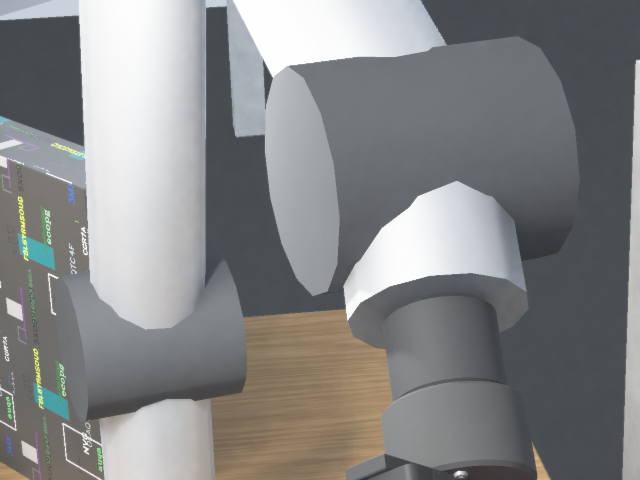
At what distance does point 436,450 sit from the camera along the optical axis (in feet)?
2.16

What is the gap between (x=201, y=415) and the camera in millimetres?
1153

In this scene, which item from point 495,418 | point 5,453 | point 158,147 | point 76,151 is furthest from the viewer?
point 5,453

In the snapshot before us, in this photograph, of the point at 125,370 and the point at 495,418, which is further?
the point at 125,370

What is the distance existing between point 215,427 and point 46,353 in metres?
0.20

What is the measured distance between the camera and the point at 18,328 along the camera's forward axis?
1.31 metres

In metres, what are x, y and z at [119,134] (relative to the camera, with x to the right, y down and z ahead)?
(-0.117, -0.061, 1.030)

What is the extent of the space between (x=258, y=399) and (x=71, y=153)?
0.32 meters

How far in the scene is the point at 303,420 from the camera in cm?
144.6

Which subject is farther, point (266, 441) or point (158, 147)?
point (266, 441)

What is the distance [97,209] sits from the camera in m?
1.07

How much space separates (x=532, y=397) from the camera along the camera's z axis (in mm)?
3096

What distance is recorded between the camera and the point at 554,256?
3.70m

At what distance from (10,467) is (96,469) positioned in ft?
0.43

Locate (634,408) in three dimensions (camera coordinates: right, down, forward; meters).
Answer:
(0.304, 0.163, 1.708)

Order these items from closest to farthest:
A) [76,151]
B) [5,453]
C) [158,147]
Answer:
[158,147]
[76,151]
[5,453]

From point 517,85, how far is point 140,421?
495mm

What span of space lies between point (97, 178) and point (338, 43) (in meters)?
0.35

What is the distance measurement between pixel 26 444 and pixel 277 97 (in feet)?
2.24

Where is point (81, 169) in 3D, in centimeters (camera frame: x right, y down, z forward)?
(-16.6, -4.9, 123.3)

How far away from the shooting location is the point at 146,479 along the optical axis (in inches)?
45.18

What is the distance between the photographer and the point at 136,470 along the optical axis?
3.765ft

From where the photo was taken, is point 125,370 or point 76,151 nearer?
point 125,370
